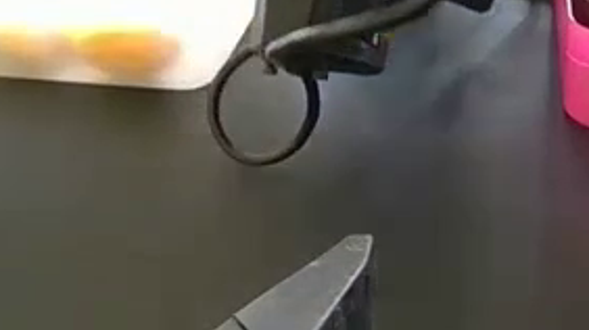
closer: point (581, 3) or point (201, 199) ... point (201, 199)
point (514, 140) distance from lens ... 35.7 centimeters
point (44, 24)/point (322, 328) closer to camera ... point (322, 328)
